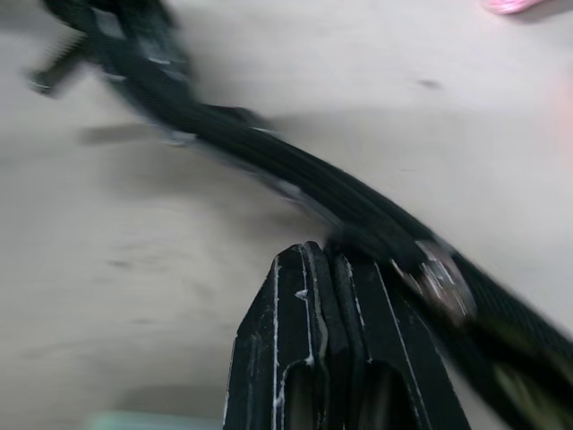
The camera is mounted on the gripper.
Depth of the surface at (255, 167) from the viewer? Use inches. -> 3.9 inches.
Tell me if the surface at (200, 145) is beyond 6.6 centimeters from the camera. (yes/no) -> yes
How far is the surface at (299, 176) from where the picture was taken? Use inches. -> Its depth is about 3.8 inches.
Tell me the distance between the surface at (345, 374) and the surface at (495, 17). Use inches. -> Just about 16.5 inches.
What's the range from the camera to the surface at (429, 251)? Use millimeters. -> It's about 78 millimeters away.
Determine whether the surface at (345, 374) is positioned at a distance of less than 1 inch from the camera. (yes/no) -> no
